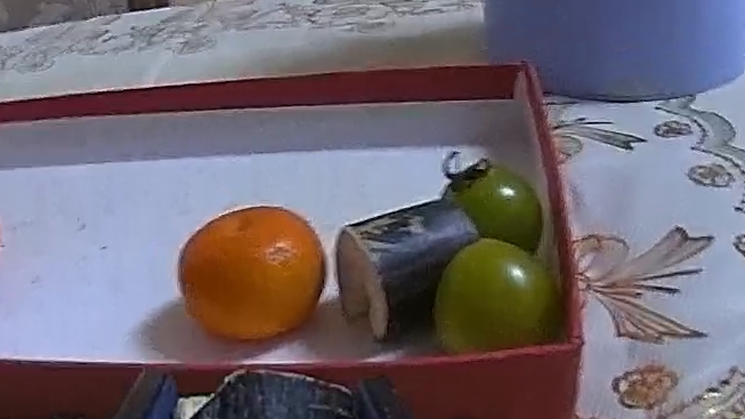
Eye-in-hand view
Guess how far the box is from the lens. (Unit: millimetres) ~374 mm
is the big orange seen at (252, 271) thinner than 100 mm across Yes
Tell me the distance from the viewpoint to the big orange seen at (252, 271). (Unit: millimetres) ~238 mm
